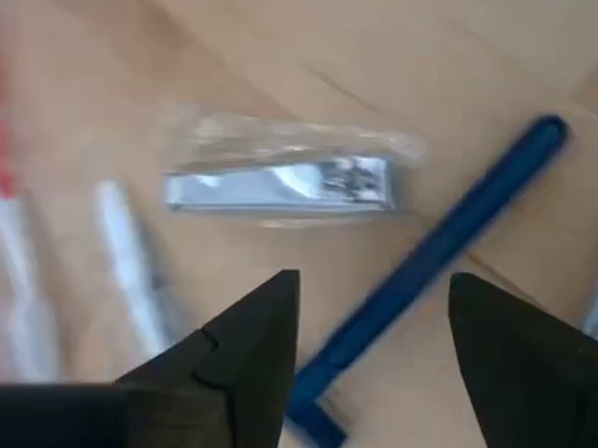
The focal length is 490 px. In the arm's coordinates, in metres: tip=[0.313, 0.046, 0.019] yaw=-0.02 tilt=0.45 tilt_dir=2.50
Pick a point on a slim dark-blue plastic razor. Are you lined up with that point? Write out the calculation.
Slim dark-blue plastic razor: at (440, 259)
Where the gripper would land: (409, 266)
Offset right in the image ≈ 0.008 m
Offset up in the image ≈ 0.003 m
Image right, in the arm's axes = (cos(yaw), sin(yaw)) = (cos(-0.02), sin(-0.02)) = (1.000, -0.020)
Image up, in the arm's axes = (-sin(yaw), cos(yaw)) = (0.020, 1.000)
Move = offset right × image right + offset up × image up = 0.008 × (1.000, -0.020) + 0.003 × (0.020, 1.000) = (0.008, 0.003) m
New position = tip + move = (0.313, 0.046) + (0.008, 0.003) = (0.321, 0.049) m
Distance to move = √(0.008² + 0.003²) = 0.009 m
Lined up (within 0.02 m)? 0.009 < 0.02, so yes
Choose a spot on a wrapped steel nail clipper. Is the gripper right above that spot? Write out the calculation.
Wrapped steel nail clipper: at (283, 179)
Where the gripper would land: (409, 266)
Offset right in the image ≈ -0.039 m
Offset up in the image ≈ 0.022 m
Image right, in the arm's axes = (cos(yaw), sin(yaw)) = (cos(-0.02), sin(-0.02)) = (1.000, -0.020)
Image up, in the arm's axes = (-sin(yaw), cos(yaw)) = (0.020, 1.000)
Move = offset right × image right + offset up × image up = -0.039 × (1.000, -0.020) + 0.022 × (0.020, 1.000) = (-0.039, 0.023) m
New position = tip + move = (0.313, 0.046) + (-0.039, 0.023) = (0.274, 0.069) m
Distance to move = √((-0.039)² + 0.023²) = 0.045 m
Lined up (within 0.02 m)? 0.045 ≥ 0.02, so no
